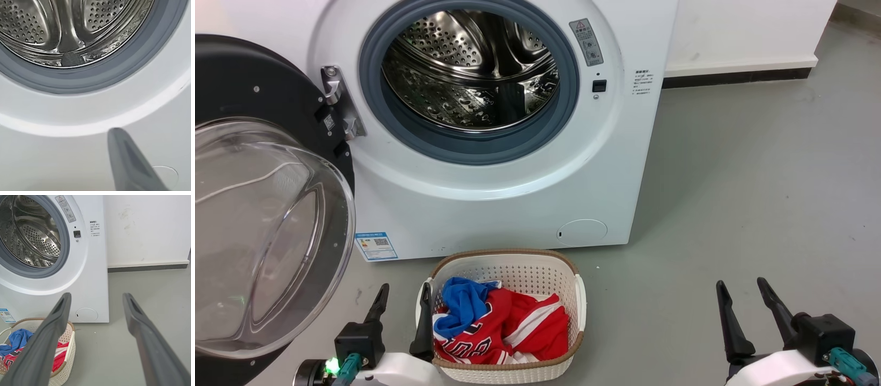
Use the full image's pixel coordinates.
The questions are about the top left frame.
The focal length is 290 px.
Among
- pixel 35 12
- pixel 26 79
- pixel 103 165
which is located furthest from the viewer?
pixel 35 12

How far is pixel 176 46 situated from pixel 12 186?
1.357 ft

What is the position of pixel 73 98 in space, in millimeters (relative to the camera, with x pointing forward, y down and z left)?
(517, 7, 41)

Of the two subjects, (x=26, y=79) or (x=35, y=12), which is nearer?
(x=26, y=79)

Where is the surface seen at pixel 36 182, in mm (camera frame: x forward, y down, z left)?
(585, 182, 124)

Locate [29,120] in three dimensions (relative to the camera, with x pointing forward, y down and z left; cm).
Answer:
(52.1, 4.7, 12.2)

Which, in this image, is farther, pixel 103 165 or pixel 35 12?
pixel 35 12

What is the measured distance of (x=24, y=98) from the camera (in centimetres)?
50.0

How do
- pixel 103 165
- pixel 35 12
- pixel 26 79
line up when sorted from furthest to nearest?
pixel 35 12 → pixel 103 165 → pixel 26 79

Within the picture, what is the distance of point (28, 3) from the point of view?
0.786 meters

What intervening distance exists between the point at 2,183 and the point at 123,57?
345 millimetres

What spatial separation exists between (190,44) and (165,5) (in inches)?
3.18

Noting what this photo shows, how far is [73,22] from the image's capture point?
84.2 cm

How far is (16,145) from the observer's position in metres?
0.525

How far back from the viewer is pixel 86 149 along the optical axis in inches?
22.03

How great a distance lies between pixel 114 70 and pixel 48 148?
19.0 cm

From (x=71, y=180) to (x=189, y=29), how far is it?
1.187 feet

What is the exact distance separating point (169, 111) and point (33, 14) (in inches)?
18.47

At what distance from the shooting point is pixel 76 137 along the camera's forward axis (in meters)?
0.539

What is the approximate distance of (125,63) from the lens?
50.4 cm

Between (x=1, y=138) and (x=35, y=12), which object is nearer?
(x=1, y=138)

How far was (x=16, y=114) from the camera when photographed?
511mm

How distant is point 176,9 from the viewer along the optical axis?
0.471 meters
